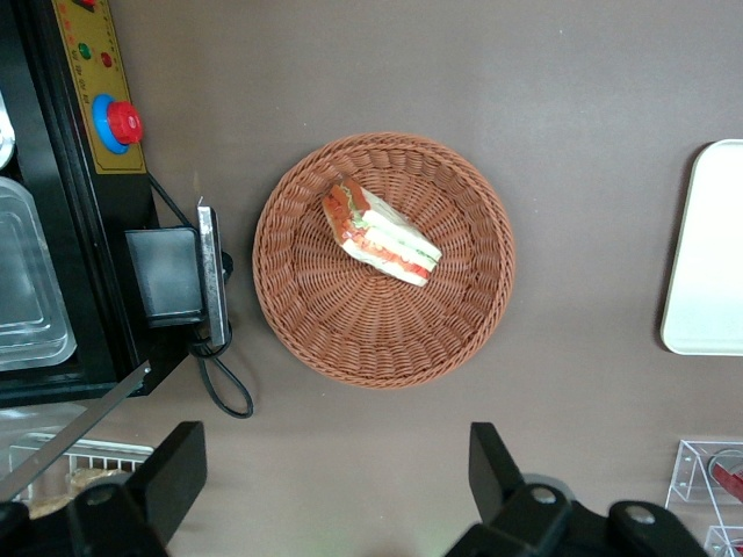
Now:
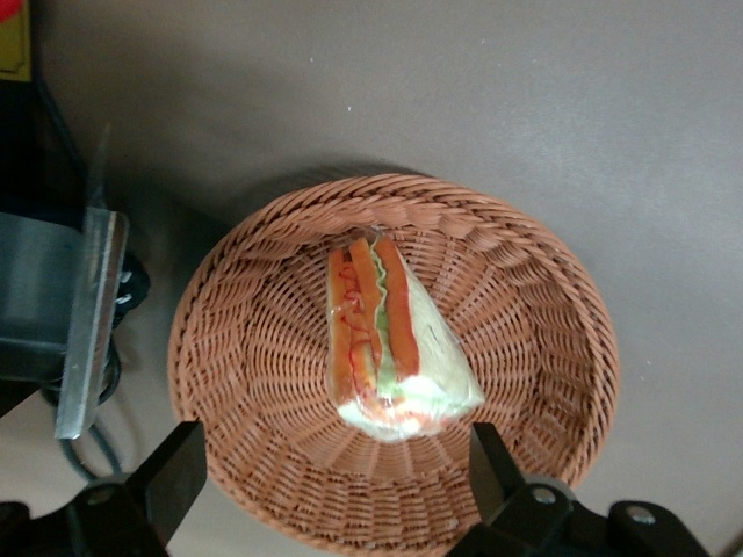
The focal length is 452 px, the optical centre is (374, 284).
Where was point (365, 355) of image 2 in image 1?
[348, 221]
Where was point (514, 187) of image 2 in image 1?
[407, 128]
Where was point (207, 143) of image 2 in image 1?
[238, 172]
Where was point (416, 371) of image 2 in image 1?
[369, 210]
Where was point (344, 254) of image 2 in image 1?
[329, 197]
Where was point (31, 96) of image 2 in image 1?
[147, 182]
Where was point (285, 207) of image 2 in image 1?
[288, 178]
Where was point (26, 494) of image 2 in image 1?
hidden
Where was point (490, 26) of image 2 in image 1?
[357, 54]
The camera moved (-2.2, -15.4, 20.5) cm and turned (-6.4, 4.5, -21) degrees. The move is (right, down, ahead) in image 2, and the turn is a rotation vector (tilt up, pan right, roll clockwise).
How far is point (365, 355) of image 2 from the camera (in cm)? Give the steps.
Match in image 1: (348, 221)
Lens distortion: small
With the camera's turn undone = (348, 221) rotated by (6.4, -4.5, 21) degrees = (346, 157)
Shift in y = 157 - 355 = -198 px
Pixels from centre = 157 - 284 = -127 px
Depth = (focal length * move down - pixels from centre * move ahead) / shift = (452 * (-15.4) - (-127) * 20.5) / (-198) = (-6960.8 - (-2603.5)) / (-198) = -4357.3 / (-198) = 22.0 cm
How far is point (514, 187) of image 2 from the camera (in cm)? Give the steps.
Match in image 1: (407, 128)
Lens distortion: small
With the camera's turn undone = (407, 128) rotated by (6.4, -4.5, 21) degrees = (438, 89)
Shift in y = 89 - 187 = -98 px
Pixels from centre = 89 - 284 = -195 px
Depth = (focal length * move down - pixels from centre * move ahead) / shift = (452 * (-15.4) - (-195) * 20.5) / (-98) = (-6960.8 - (-3997.5)) / (-98) = -2963.3 / (-98) = 30.2 cm
